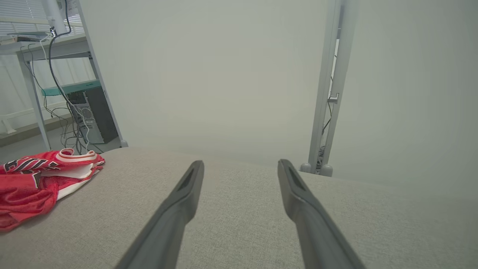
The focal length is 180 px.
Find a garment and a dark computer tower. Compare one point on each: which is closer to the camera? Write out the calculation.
Garment: pixel (42, 176), depth ~ 36.4 cm
Dark computer tower: pixel (88, 100), depth ~ 143.1 cm
Compare the depths: 36.4 < 143.1
Answer: garment
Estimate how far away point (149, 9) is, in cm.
65.5
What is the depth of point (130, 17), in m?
0.689
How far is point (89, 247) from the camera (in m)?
0.263
